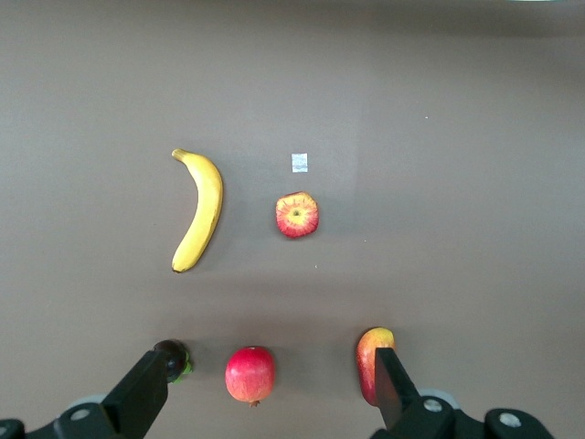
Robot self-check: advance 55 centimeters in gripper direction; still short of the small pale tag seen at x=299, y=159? no
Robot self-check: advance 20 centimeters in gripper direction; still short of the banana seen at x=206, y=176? yes
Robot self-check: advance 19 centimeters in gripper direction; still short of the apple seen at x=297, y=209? yes
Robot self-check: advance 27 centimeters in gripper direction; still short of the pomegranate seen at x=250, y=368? yes
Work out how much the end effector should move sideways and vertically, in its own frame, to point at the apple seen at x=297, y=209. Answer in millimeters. You'd move 13 millimeters right and 51 millimeters up.
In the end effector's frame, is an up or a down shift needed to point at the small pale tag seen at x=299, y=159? It's up in the gripper's frame.
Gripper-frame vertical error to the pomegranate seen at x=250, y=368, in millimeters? Shift 179 millimeters down.
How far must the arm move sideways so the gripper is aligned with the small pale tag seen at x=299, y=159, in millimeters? Probably 16 millimeters right.
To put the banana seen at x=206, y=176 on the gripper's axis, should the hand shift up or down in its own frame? It's up.
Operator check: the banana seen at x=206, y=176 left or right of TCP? For the banana seen at x=206, y=176, it's left.
